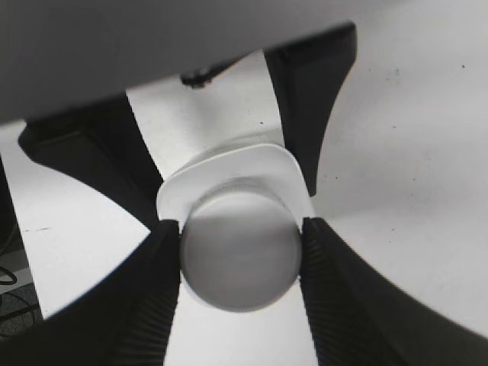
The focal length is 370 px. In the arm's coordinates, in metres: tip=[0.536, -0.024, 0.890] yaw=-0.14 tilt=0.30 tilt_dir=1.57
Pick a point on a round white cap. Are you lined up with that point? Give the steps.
Round white cap: at (240, 248)
Going straight down, the gripper lands at: (242, 247)
Offset right in the picture ~ 0.000 m
Offset up in the picture ~ 0.001 m
Picture right, in the arm's axes = (cos(yaw), sin(yaw)) = (cos(-0.14), sin(-0.14)) = (0.990, -0.140)
Picture up, in the arm's axes = (-sin(yaw), cos(yaw)) = (0.140, 0.990)
Move = offset right * picture right + offset up * picture up = 0.000 * (0.990, -0.140) + 0.001 * (0.140, 0.990) = (0.000, 0.001) m
New position = tip + move = (0.536, -0.024) + (0.000, 0.001) = (0.536, -0.023) m
Length of the move = sqrt(0.000**2 + 0.001**2) = 0.001 m
Lined up (within 0.02 m)? 0.001 < 0.02, so yes
